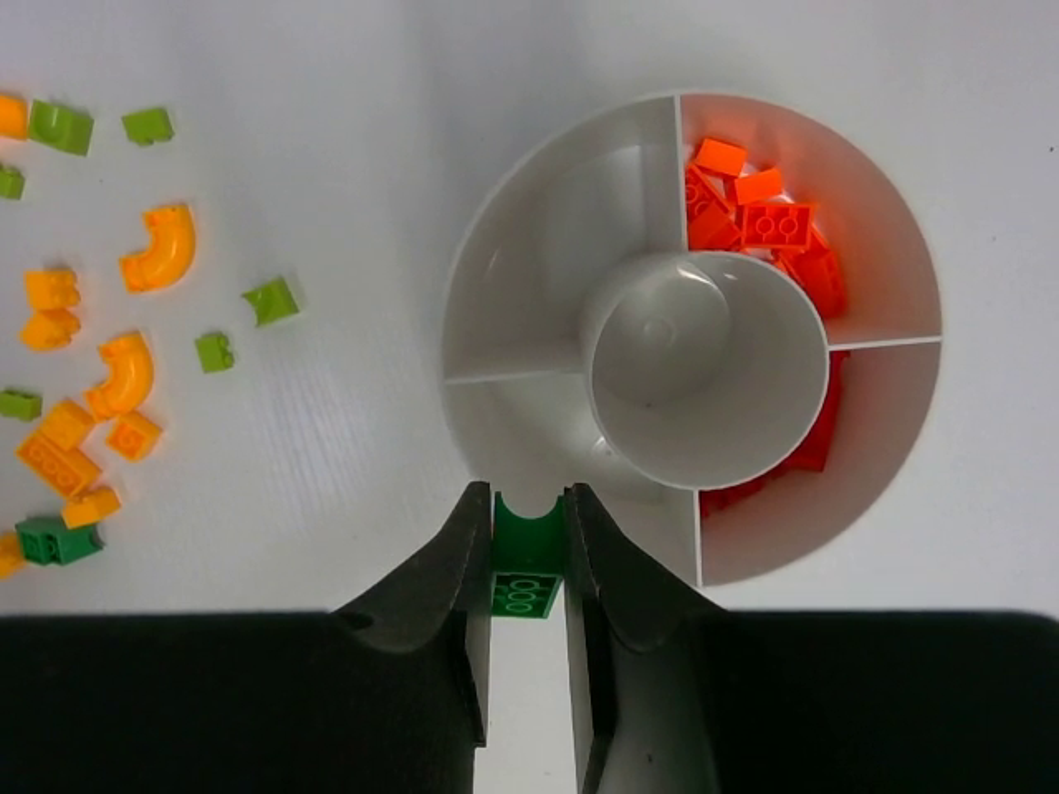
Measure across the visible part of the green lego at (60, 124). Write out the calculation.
True span ≈ 1.7 cm
Edge pixels: (55, 147), (65, 106)
Apparent span = √((65 - 55)² + (147 - 106)²) = 42 px
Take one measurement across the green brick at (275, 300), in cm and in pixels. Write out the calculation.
True span ≈ 1.7 cm
Edge pixels: (254, 310), (290, 294)
Apparent span = √((290 - 254)² + (310 - 294)²) = 39 px
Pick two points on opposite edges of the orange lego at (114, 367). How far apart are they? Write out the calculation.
True span ≈ 3.1 cm
Edge pixels: (106, 342), (129, 411)
Apparent span = √((129 - 106)² + (411 - 342)²) = 73 px
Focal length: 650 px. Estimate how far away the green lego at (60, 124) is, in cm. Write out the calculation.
Distance = focal length × true span / apparent span = 650 × 1.7 / 42 = 26.3 cm
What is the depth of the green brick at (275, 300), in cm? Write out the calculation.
Distance = focal length × true span / apparent span = 650 × 1.7 / 39 = 28.3 cm
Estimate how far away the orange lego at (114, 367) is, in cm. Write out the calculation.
Distance = focal length × true span / apparent span = 650 × 3.1 / 73 = 27.6 cm
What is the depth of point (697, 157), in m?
0.224
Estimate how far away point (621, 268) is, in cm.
23.5
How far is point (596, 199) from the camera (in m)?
0.265
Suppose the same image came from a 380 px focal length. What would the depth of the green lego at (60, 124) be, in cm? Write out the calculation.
Distance = focal length × true span / apparent span = 380 × 1.7 / 42 = 15.4 cm
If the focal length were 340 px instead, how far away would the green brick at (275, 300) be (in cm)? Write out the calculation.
Distance = focal length × true span / apparent span = 340 × 1.7 / 39 = 14.8 cm
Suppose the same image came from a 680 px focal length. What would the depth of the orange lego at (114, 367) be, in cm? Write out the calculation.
Distance = focal length × true span / apparent span = 680 × 3.1 / 73 = 28.9 cm
